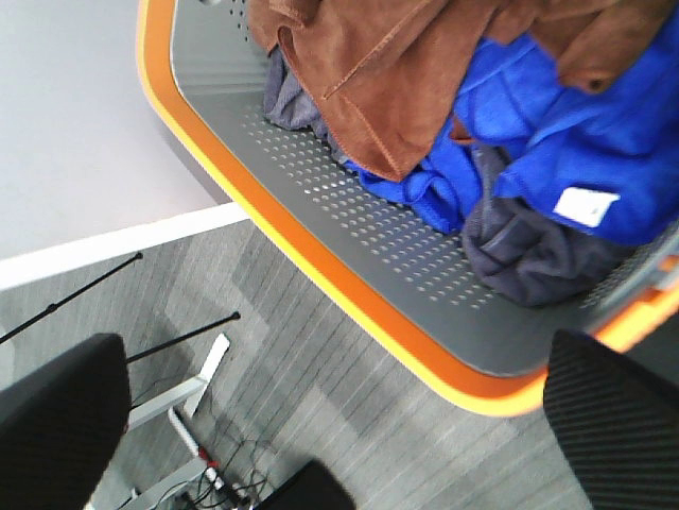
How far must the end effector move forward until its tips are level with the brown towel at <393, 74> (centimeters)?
27.2 centimeters

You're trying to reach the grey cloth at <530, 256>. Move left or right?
Right

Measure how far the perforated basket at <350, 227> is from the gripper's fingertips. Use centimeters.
25.3 centimeters

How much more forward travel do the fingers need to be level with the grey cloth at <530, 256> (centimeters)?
21.5 centimeters

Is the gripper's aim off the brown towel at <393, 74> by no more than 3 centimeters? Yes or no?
No

